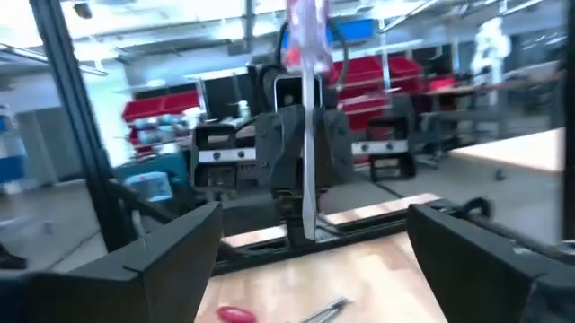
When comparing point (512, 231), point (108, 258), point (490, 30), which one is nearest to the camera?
point (108, 258)

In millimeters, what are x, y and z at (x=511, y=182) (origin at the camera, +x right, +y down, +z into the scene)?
(2204, 195, 2847)

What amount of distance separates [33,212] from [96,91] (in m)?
1.925

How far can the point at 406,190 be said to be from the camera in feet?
10.411

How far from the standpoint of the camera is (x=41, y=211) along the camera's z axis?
414.1 cm

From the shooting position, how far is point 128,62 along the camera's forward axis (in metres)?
4.304

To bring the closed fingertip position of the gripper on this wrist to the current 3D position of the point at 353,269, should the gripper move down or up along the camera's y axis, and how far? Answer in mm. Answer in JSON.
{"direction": "down", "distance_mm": 180}

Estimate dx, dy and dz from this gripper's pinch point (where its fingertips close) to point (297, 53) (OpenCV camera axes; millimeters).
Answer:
(-5, -86, 69)

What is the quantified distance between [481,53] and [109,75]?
4.819 m

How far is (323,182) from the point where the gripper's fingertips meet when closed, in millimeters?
103

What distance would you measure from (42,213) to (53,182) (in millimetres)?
727

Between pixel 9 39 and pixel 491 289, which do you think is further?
pixel 9 39

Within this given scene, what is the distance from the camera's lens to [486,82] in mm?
2844

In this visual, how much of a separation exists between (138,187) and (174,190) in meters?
0.270

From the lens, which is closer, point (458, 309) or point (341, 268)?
point (458, 309)

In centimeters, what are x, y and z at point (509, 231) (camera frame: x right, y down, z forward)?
(41.1, 12.8, 53.5)

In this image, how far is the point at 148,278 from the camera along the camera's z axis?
61mm

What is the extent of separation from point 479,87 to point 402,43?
194.1 centimetres

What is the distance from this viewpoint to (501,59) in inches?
107.41

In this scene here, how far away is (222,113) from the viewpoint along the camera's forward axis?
12.141 ft

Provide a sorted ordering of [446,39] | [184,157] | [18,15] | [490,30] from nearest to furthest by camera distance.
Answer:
[184,157]
[490,30]
[18,15]
[446,39]

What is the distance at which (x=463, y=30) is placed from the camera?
175.57 inches

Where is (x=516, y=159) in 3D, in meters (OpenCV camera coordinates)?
(0.846, -0.014, 1.071)

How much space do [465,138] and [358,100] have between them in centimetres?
154.6

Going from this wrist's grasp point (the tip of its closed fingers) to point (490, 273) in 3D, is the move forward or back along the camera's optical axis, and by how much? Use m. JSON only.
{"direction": "back", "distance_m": 0.041}

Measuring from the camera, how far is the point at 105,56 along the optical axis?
422.8 cm

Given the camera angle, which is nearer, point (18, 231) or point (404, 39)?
point (18, 231)
